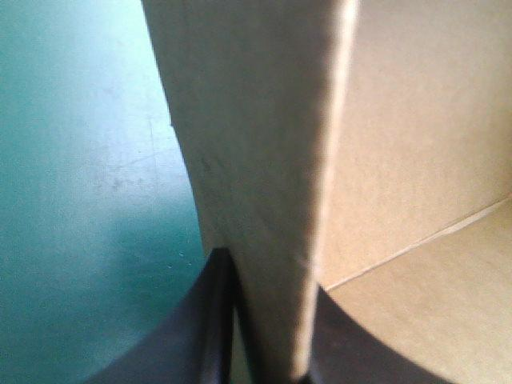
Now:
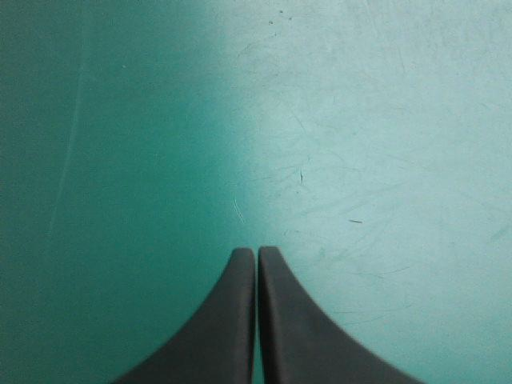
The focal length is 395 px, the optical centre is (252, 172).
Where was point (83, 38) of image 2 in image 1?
out of view
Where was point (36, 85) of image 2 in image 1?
out of view
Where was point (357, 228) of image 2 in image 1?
out of view
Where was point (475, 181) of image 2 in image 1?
out of view
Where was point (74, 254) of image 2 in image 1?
out of view
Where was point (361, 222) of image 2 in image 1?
out of view
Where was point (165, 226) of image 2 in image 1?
out of view
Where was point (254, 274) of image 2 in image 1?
on the gripper
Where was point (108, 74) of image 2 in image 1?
out of view
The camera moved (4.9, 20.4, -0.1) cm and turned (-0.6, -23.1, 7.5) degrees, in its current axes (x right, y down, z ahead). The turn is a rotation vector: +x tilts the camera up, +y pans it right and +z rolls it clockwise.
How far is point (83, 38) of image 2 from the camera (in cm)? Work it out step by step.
Same point in image 1: out of view, so can't triangulate
Depth by eye ≈ 32.9 cm
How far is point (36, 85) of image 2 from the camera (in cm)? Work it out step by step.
Same point in image 1: out of view, so can't triangulate
Depth by eye ≈ 32.1 cm
